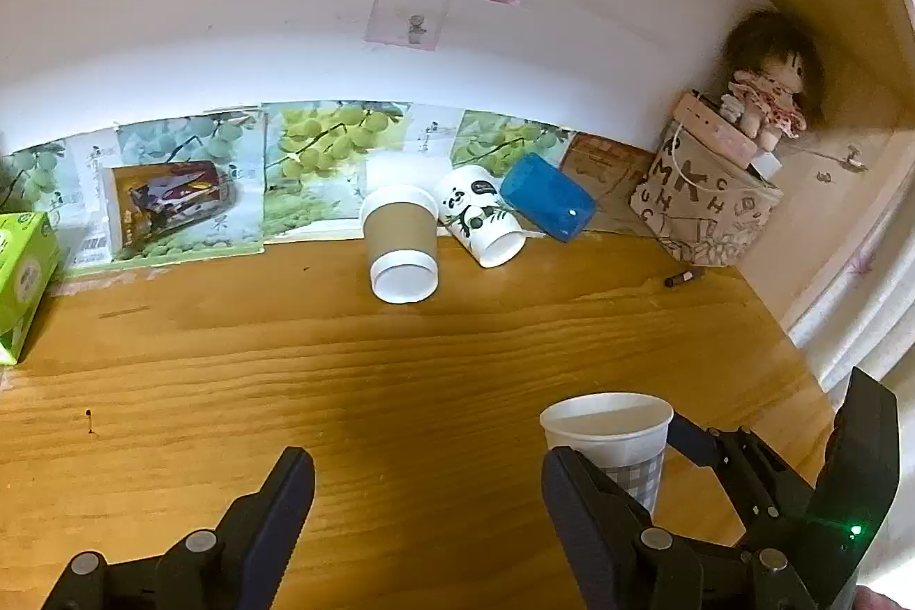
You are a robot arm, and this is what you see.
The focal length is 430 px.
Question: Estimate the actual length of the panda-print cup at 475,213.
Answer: 101 millimeters

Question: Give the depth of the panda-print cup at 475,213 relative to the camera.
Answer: 377 millimeters

